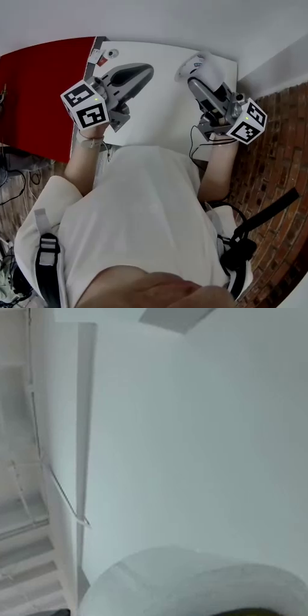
Input: depth from camera for the point at (156, 469)
A) 0.1 m B) 0.2 m C) 0.7 m D) 0.4 m
Output: C
Input: Estimate, in the real 3D scene, the distance from the point at (95, 541) to the point at (176, 448).
A) 0.6 m B) 1.2 m C) 0.8 m
Output: B
Input: From the point at (25, 531), how far is the point at (49, 465)?
A) 1.6 m B) 3.3 m
Output: A
Input: Which object, the point at (43, 385) or the point at (49, 465), has more distance to the camera?
A) the point at (49, 465) B) the point at (43, 385)
Output: A
Input: So how far away from us is the point at (25, 531) in this picture?
A) 4.2 m B) 1.4 m C) 2.4 m
Output: C
Input: farther from camera: the point at (95, 541) or the point at (249, 507)?
A) the point at (95, 541) B) the point at (249, 507)
Output: A
Input: Depth estimate for the point at (176, 448), please.
A) 0.6 m B) 1.1 m
Output: A
